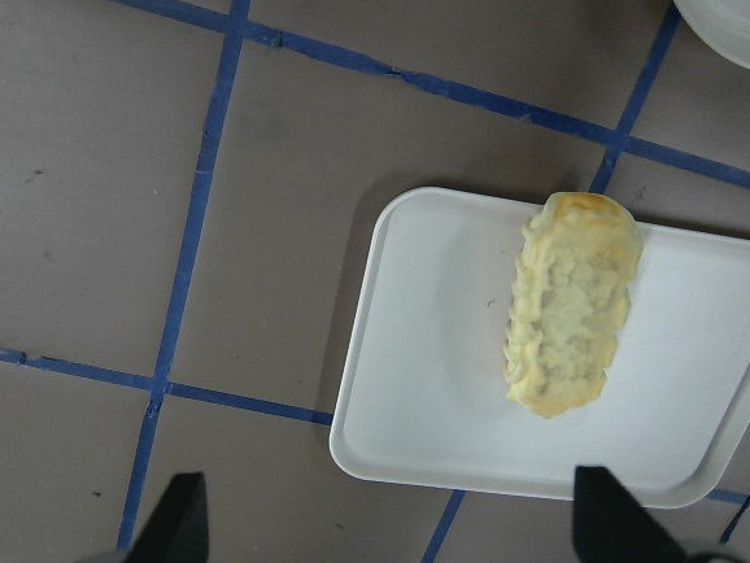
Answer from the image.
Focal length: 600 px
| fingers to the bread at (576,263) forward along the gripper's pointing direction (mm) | 185 |
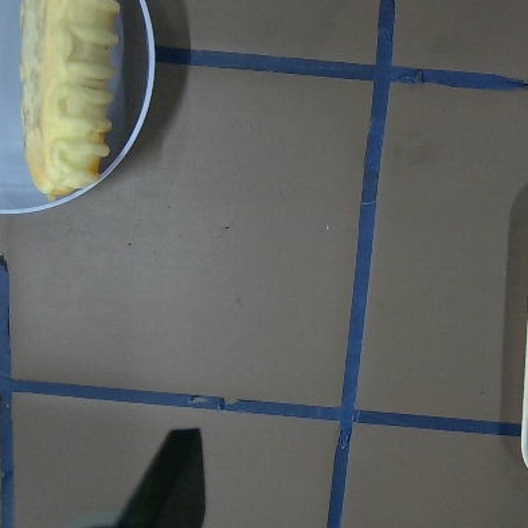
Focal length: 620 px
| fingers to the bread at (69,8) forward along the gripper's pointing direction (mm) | 189 |
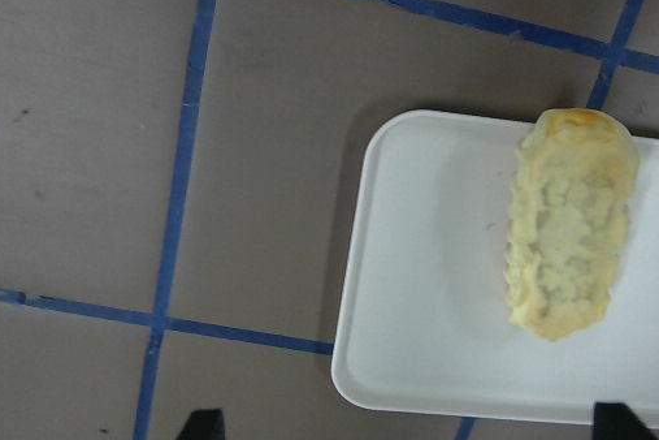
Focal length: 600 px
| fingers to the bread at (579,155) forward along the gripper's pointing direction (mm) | 173 |
